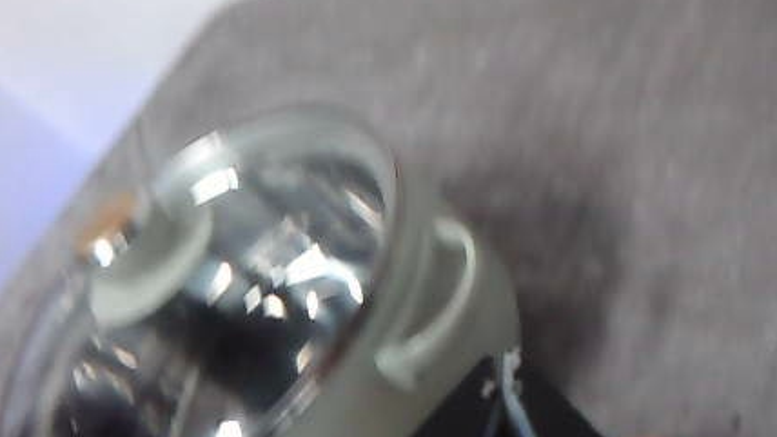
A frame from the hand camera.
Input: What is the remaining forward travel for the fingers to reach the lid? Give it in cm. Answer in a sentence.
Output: The approach depth from the fingertips to the lid is about 33 centimeters.
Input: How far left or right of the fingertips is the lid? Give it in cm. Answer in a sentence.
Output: The lateral shift required before the jaws line up with the lid is 17 centimeters to the left.
